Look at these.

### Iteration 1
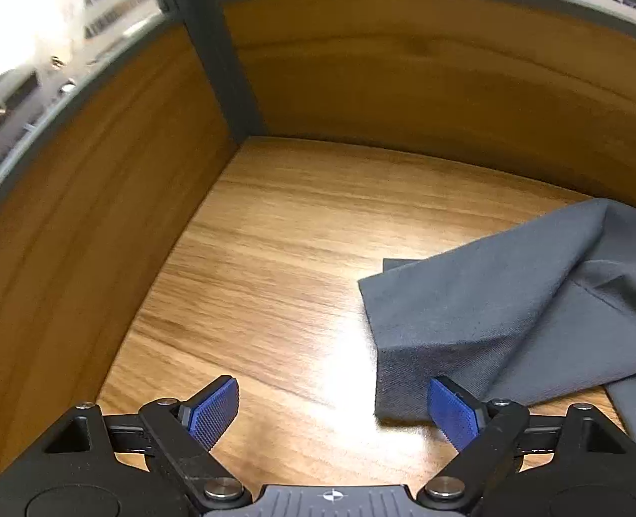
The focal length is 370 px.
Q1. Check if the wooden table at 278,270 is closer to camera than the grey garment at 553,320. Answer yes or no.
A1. No


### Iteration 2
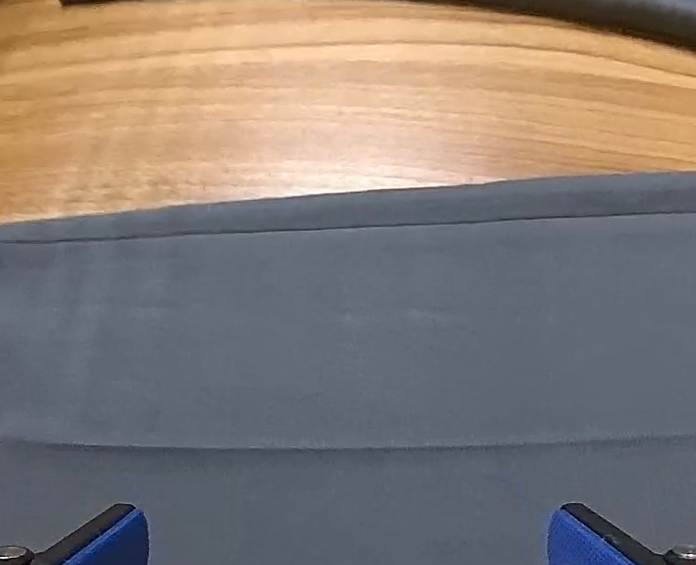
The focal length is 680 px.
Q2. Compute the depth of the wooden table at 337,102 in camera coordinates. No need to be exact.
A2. 35 centimetres


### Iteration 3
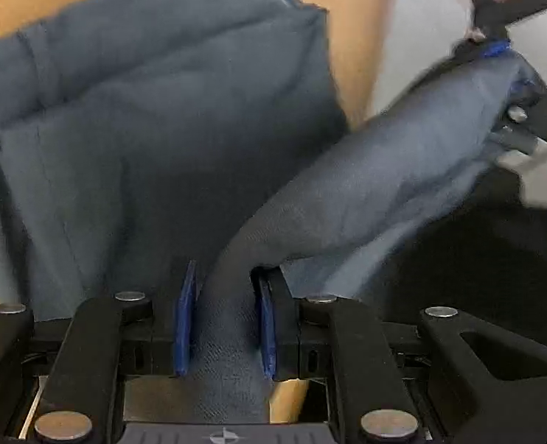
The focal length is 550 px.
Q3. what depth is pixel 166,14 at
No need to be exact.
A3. 25 centimetres

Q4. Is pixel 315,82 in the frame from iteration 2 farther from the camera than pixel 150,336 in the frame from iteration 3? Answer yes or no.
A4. Yes

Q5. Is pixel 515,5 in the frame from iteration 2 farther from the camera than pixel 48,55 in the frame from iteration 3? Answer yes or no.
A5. Yes

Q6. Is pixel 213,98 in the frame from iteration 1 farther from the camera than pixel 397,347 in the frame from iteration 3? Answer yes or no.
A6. Yes

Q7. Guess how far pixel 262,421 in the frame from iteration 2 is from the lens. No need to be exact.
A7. 25 centimetres

